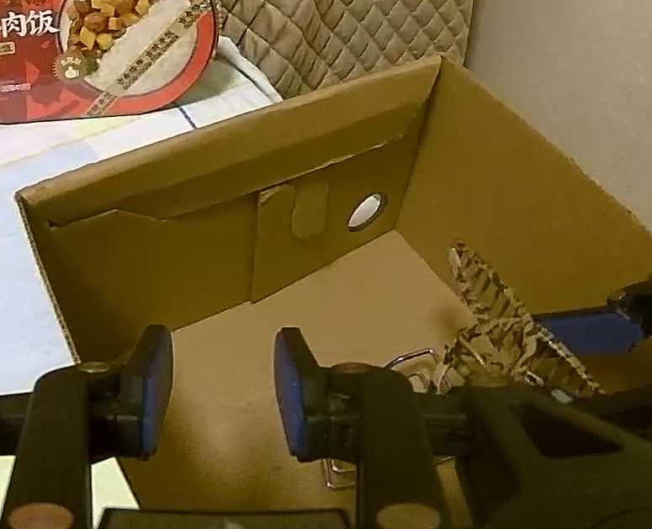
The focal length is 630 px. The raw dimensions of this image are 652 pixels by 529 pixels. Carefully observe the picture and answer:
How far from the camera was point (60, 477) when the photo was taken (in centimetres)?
6.9

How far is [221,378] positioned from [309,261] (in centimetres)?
8.2

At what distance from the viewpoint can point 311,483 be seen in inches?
11.40

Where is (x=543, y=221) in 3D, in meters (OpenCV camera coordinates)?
(0.104, -0.018, 0.287)

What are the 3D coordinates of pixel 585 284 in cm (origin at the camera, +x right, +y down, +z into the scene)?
(12.2, 1.2, 27.9)

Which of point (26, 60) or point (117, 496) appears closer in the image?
point (117, 496)

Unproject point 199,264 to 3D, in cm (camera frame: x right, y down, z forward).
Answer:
(-6.0, 0.0, 29.5)

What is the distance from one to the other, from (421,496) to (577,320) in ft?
0.579

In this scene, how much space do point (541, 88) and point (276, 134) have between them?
0.662 metres

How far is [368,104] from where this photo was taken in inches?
11.05

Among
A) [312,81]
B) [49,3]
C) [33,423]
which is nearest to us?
[33,423]

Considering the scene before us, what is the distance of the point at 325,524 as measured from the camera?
0.065 m

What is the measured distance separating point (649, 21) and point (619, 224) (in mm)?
536

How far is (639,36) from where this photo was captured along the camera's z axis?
657 millimetres

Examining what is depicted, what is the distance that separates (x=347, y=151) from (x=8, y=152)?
0.822 ft

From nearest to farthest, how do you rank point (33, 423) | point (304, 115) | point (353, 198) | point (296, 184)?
1. point (33, 423)
2. point (304, 115)
3. point (296, 184)
4. point (353, 198)

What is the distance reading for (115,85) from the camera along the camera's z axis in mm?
414

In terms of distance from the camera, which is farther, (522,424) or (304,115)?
(304,115)

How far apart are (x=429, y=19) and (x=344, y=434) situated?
2.242 ft

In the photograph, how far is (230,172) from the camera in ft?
0.849

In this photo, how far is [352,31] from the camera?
0.634 m

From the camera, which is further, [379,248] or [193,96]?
[193,96]

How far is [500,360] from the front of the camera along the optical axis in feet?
0.767
